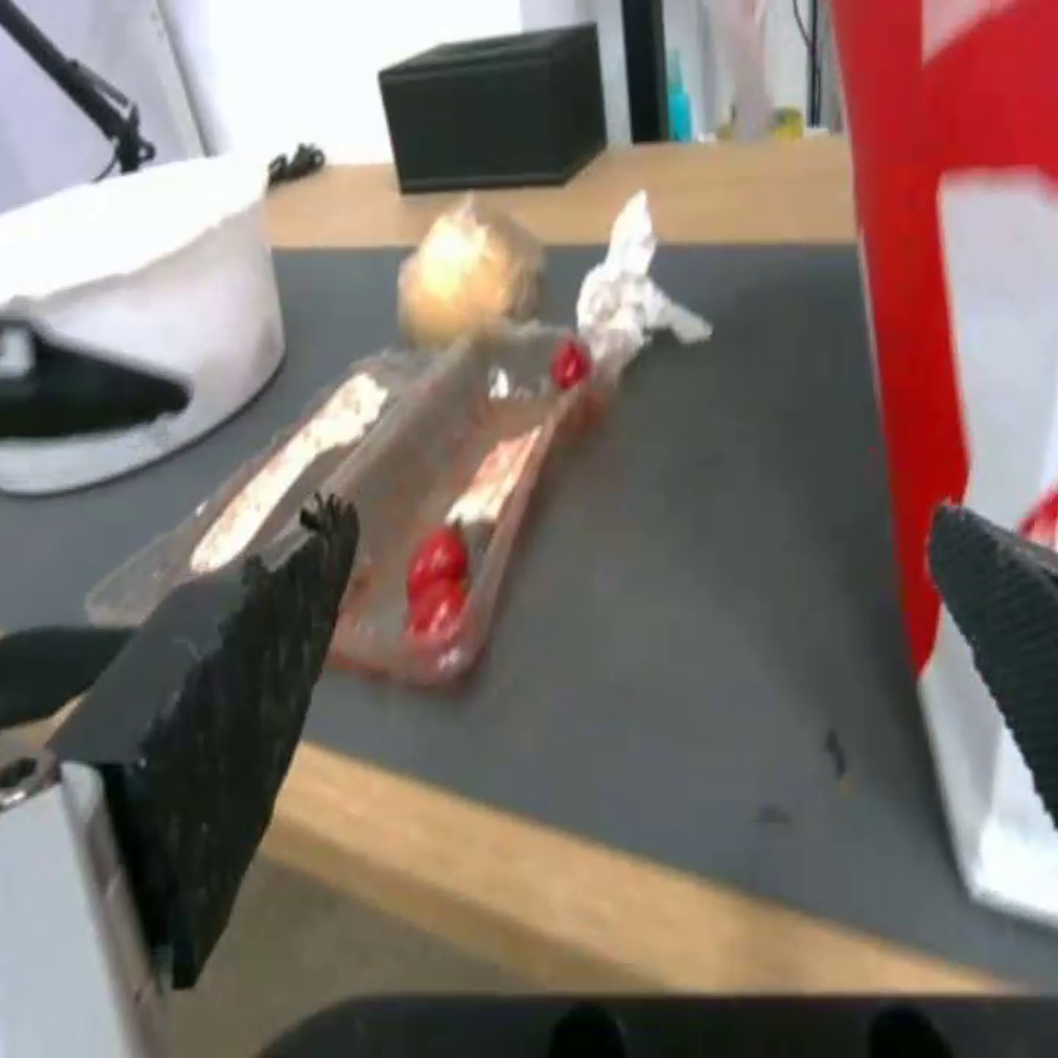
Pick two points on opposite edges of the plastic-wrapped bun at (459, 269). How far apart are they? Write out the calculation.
Real size ≈ 9.4 cm
Edge pixels: (398, 292), (537, 242)
Size in pixels = √((537 − 398)² + (292 − 242)²) = 148 px
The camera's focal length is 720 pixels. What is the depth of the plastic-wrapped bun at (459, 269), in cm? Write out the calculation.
Depth = focal length × real size ÷ size in pixels = 720 × 9.4 ÷ 148 = 45.7 cm
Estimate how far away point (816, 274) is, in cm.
47.2
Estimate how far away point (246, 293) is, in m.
0.438
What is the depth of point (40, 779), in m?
0.067
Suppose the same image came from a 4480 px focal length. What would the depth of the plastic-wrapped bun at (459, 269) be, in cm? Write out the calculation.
Depth = focal length × real size ÷ size in pixels = 4480 × 9.4 ÷ 148 = 284.5 cm
